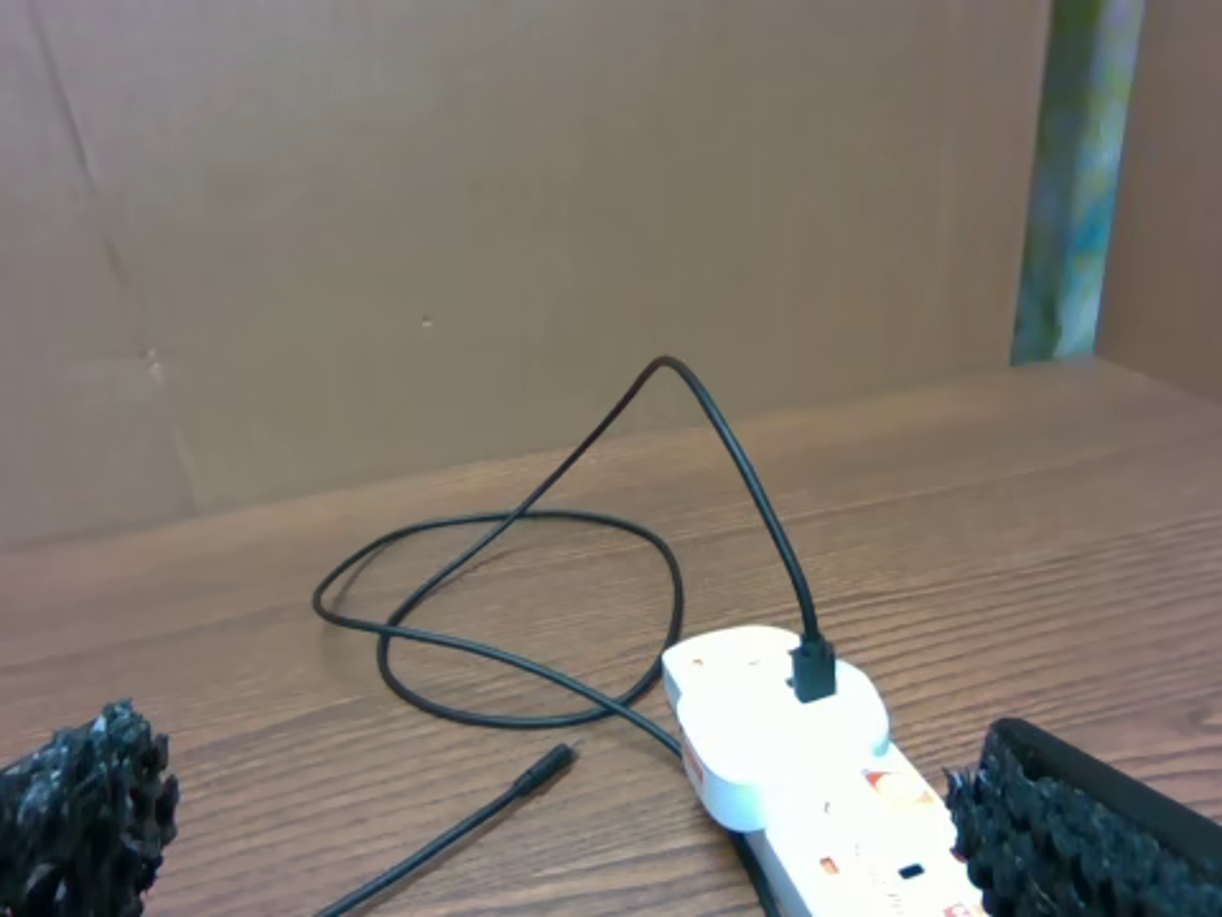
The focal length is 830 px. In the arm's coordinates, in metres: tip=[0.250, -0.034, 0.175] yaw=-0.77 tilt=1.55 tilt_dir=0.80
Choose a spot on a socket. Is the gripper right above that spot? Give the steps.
Socket: at (854, 862)
Spot straight below the gripper: below the picture
Gap right in the picture ≈ 0.067 m
Gap up in the picture ≈ 0.107 m
Picture right, in the arm's axes = (cos(yaw), sin(yaw)) = (cos(-0.77), sin(-0.77)) = (0.718, -0.696)
Picture up, in the arm's axes = (-sin(yaw), cos(yaw)) = (0.696, 0.718)
Move = gap right · picture right + gap up · picture up = 0.067 · (0.718, -0.696) + 0.107 · (0.696, 0.718) = (0.123, 0.030) m
Goal = tip + move = (0.250, -0.034) + (0.123, 0.030) = (0.373, -0.004) m
Length of the move = √(0.123² + 0.030²) = 0.127 m
Lined up (within 0.02 m)? 0.127 ≥ 0.02, so no
